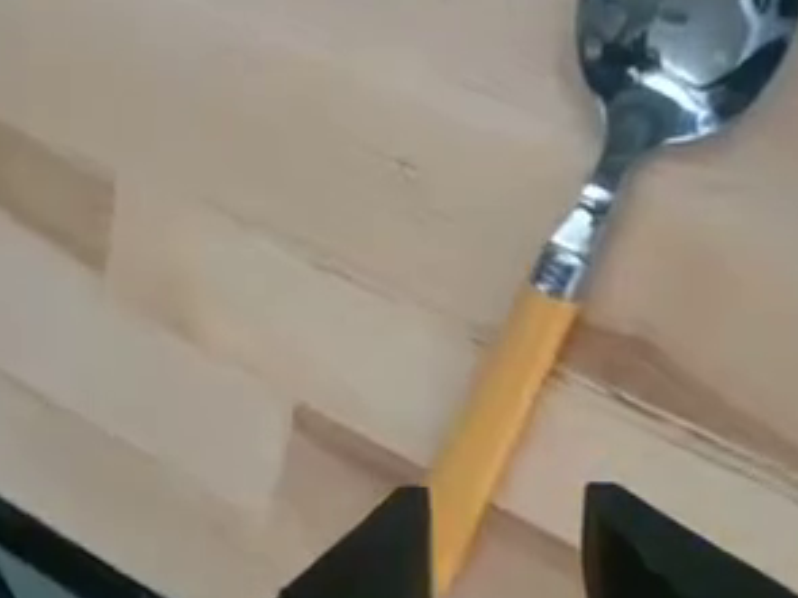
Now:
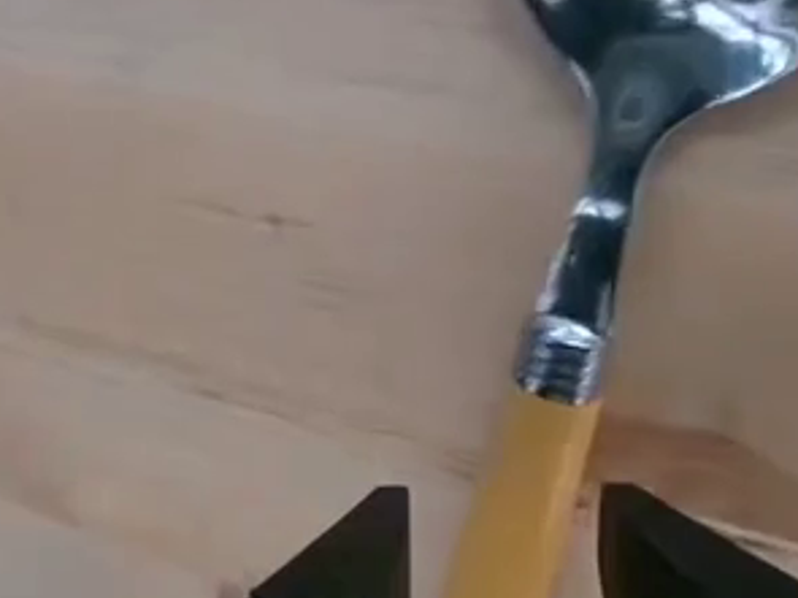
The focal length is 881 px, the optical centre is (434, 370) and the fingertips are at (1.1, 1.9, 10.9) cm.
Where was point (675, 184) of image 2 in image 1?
[642, 186]
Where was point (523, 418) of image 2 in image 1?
[529, 307]
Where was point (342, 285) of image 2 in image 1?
[432, 210]
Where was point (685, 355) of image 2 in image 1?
[631, 289]
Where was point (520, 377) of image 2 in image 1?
[533, 279]
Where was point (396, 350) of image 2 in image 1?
[456, 256]
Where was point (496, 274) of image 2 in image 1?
[528, 219]
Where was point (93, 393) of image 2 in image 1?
[242, 256]
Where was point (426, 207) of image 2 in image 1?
[495, 170]
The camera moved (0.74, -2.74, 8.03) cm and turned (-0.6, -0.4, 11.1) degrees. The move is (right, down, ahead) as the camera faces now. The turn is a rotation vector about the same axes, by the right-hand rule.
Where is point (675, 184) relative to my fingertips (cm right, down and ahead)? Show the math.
Same point in image 1: (642, 186)
Lens distortion: small
Corrected for the turn = (642, 186) rotated by (0.6, 0.4, -11.1) degrees = (609, 139)
Parallax in x = 609 − 675 = -66 px
Pixels from centre = 609 − 434 = 175 px
Depth = (focal length × move right − pixels from centre × move ahead) / parallax = (881 × 0.74 − 175 × 8.03) / (-66) = (651.94 − 1405.25) / (-66) = -753.31 / (-66) = 11.4 cm
Right of the camera = (x − centre x) × depth / focal length = (675 − 434) × 11.4 / 881 = 3.1 cm
Down from the camera = (y − centre y) × depth / focal length = (184 − 370) × 11.4 / 881 = -2.4 cm
Offset = (right, down, depth) − fingertips = (3.1, -2.4, 11.4) − (1.1, 1.9, 10.9) = (2.0, -4.3, 0.5) cm
Between the fingers? no
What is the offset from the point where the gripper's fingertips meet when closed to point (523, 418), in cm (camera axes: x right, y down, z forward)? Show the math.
Same point in image 1: (529, 307)
Lens distortion: small
Corrected for the turn = (529, 307) rotated by (0.6, 0.4, -11.1) degrees = (520, 280)
Parallax in y = 280 − 418 = -138 px
Pixels from centre = 280 − 370 = -90 px
Depth = (focal length × move down − pixels from centre × move ahead) / parallax = (881 × (-2.74) − (-90) × 8.03) / (-138) = (-2413.94 − (-722.7)) / (-138) = -1691.24 / (-138) = 12.3 cm
Right of the camera = (x − centre x) × depth / focal length = (523 − 434) × 12.3 / 881 = 1.2 cm
Down from the camera = (y − centre y) × depth / focal length = (418 − 370) × 12.3 / 881 = 0.7 cm
Offset = (right, down, depth) − fingertips = (1.2, 0.7, 12.3) − (1.1, 1.9, 10.9) = (0.1, -1.2, 1.4) cm
Between the fingers? no
